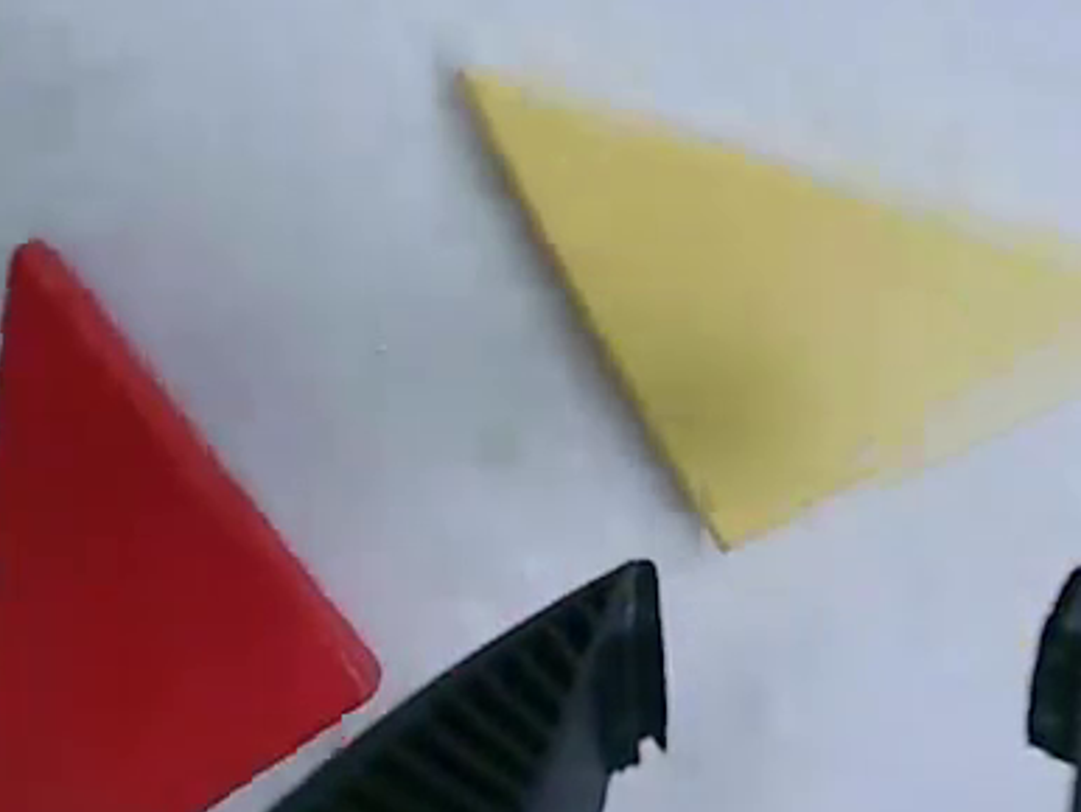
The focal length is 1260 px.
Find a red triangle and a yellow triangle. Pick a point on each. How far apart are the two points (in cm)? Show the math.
Red triangle: at (113, 595), depth ≈ 15.8 cm
Yellow triangle: at (788, 326), depth ≈ 16.2 cm
Gap in the image plane ≈ 9.1 cm
Depth gap = 16.2 - 15.8 = 0.4 cm
Straight-line distance = √(gap in the image plane² + depth gap²) = √(9.1² + 0.4²) = 9.1 cm
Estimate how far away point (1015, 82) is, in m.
0.161
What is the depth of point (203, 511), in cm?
15.7
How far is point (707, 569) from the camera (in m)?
0.171
